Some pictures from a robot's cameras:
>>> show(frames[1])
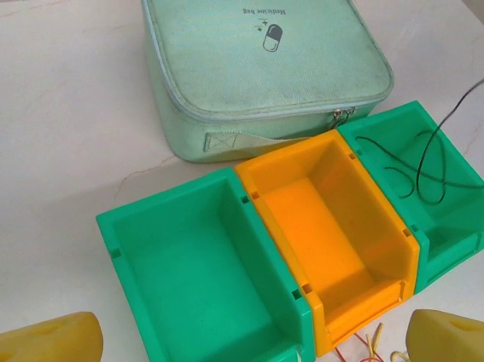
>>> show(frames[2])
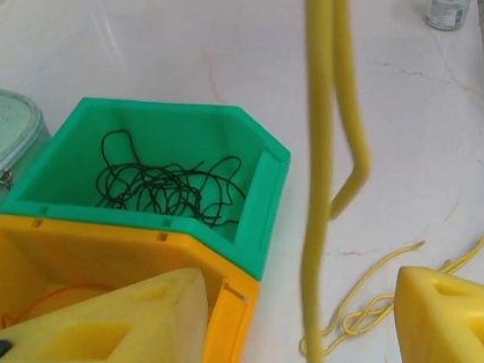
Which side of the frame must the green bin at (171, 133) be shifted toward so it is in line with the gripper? right
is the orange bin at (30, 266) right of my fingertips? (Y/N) N
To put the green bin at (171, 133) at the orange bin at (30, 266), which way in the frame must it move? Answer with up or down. down
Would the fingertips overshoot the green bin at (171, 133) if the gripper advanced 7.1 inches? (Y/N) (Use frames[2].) N
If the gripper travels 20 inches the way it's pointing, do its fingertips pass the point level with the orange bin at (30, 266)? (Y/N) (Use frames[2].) Y
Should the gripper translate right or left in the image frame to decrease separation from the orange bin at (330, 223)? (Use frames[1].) right
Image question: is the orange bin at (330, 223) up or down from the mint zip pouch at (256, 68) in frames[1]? down
